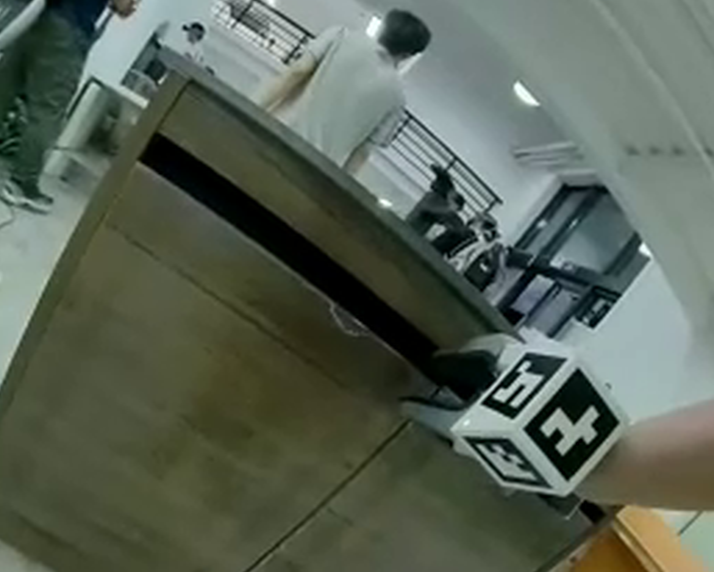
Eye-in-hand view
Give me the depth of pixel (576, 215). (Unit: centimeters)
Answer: 692.5
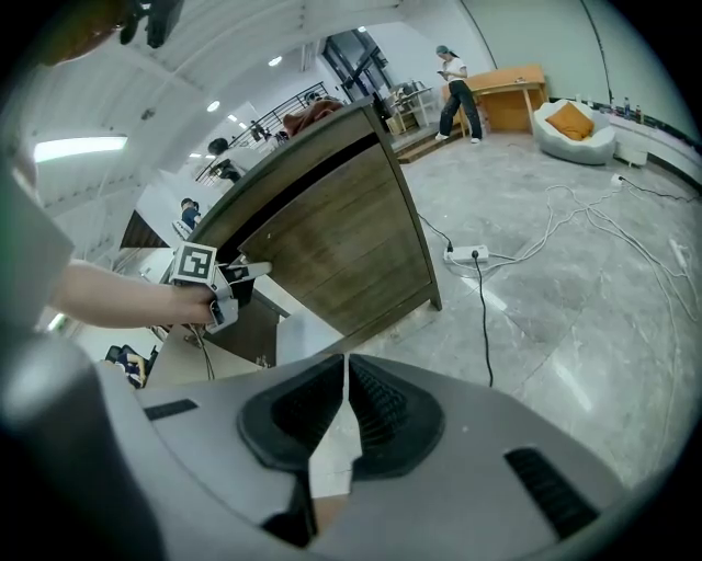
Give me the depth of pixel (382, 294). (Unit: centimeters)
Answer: 51.4
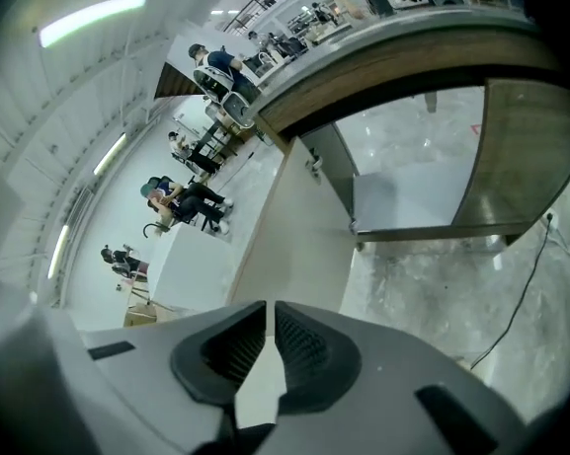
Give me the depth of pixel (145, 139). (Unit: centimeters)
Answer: 266.1
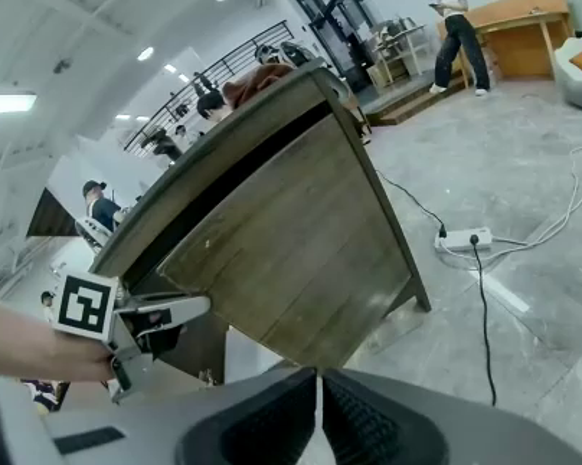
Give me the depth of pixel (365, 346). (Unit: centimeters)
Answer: 67.3
